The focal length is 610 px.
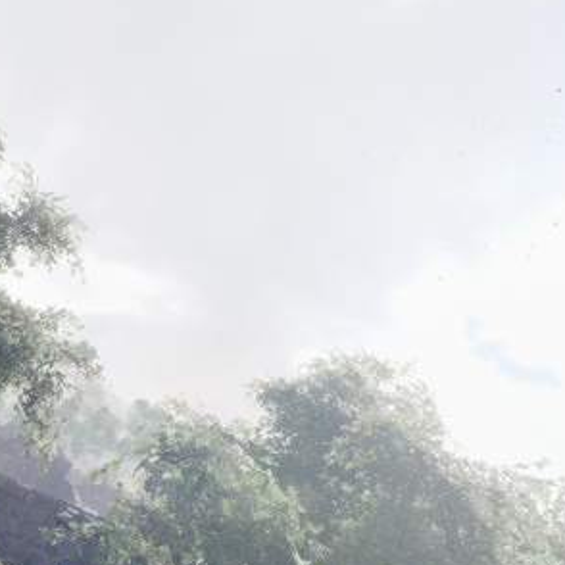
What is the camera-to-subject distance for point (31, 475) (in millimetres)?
54882

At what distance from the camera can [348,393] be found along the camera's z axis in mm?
7981

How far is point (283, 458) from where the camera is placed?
8.99 metres

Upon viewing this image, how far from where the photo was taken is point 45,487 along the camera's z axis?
55.7 metres

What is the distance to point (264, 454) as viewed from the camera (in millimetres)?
9178

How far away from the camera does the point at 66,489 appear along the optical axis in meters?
53.8

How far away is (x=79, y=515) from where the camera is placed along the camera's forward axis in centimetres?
1226

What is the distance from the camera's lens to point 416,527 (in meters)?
4.69

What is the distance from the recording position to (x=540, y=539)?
4.50 metres
